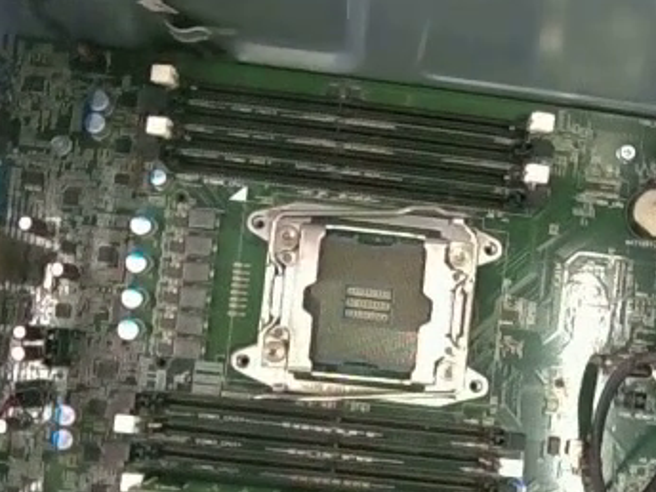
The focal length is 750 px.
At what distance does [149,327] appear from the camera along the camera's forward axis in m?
0.31

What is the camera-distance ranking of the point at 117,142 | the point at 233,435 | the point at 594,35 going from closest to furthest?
the point at 594,35, the point at 233,435, the point at 117,142

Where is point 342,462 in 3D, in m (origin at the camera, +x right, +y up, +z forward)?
(0.006, -0.087, 0.296)

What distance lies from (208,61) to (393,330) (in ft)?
0.44

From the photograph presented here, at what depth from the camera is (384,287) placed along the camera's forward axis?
30.5cm

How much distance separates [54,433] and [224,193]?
4.58 inches

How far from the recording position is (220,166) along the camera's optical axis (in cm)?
31.3

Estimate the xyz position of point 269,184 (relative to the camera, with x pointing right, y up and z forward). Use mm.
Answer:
(-23, 24, 314)

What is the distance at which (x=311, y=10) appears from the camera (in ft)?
0.88

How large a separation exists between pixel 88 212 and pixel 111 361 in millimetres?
61

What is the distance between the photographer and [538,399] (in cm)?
29.9

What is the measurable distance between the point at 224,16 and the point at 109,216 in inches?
3.62

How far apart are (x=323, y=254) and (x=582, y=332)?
0.366 ft

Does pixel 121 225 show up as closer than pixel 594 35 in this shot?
No

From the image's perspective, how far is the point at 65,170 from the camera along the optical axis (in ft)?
1.04

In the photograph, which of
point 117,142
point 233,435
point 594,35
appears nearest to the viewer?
point 594,35

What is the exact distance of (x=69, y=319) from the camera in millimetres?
309

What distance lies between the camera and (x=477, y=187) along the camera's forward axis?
0.31 meters

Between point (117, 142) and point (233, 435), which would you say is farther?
point (117, 142)

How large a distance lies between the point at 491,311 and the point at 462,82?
0.307 feet

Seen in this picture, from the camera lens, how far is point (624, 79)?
0.935ft

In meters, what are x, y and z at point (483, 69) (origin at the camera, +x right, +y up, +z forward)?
(0.061, 0.068, 0.297)
